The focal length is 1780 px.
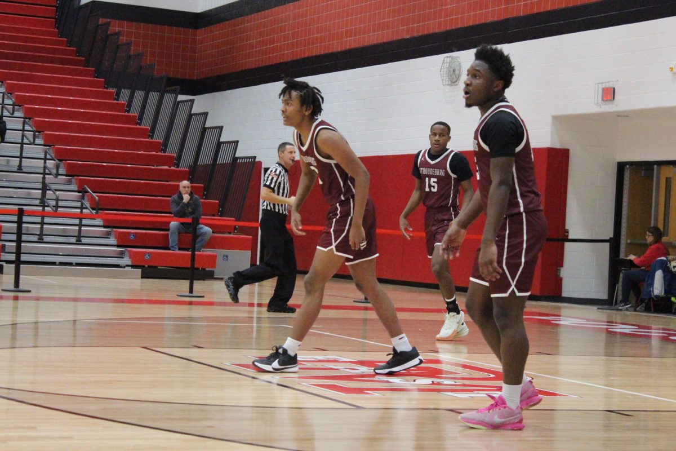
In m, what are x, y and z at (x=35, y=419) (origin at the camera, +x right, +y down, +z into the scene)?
(-1.28, 0.82, 7.56)

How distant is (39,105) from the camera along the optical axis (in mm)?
35597

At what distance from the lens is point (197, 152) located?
114 ft

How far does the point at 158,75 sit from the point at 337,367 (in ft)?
100

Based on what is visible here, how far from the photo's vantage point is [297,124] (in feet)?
36.3

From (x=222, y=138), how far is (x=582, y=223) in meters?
16.1

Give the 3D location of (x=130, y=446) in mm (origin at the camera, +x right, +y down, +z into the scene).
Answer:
(-779, 832, 6706)

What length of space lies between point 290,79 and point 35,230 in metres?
18.9

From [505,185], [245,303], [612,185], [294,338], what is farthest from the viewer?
[612,185]

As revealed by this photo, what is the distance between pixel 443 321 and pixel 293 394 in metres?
9.93

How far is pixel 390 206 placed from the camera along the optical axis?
32.2 meters

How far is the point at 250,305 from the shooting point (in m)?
21.0

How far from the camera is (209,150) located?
118 ft

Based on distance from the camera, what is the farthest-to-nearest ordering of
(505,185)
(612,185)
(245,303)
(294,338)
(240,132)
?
(240,132), (612,185), (245,303), (294,338), (505,185)

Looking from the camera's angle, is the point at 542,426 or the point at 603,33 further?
the point at 603,33

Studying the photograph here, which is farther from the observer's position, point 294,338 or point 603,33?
point 603,33

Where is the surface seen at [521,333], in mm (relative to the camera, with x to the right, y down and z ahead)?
(839, 494, 8159)

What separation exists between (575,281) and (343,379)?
17076 mm

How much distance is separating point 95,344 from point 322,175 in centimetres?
254

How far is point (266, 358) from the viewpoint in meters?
11.1

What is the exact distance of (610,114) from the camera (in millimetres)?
25680

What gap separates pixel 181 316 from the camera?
17.4 m

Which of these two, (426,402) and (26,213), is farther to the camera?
(26,213)
